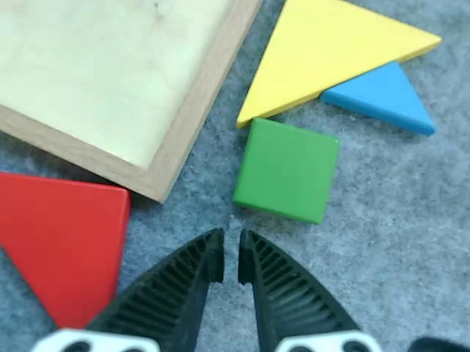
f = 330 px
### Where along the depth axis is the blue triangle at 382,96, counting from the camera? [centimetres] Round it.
Maybe 13 cm.

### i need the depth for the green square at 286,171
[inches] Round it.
Estimated at 5 in.

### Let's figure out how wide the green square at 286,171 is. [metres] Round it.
Looks like 0.03 m.

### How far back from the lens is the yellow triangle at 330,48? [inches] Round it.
5 in.

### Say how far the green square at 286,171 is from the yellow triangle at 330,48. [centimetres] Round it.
Just about 5 cm.

